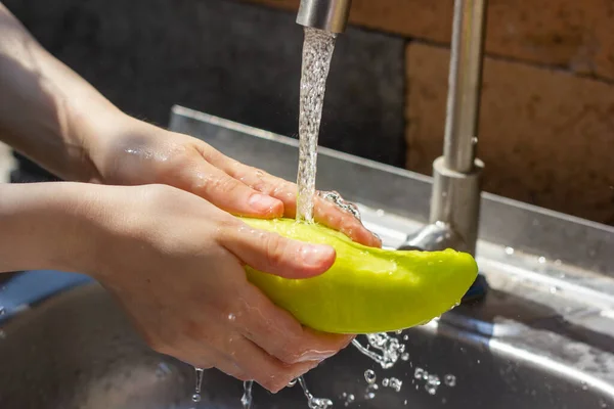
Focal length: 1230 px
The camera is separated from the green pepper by 27.4 inches.
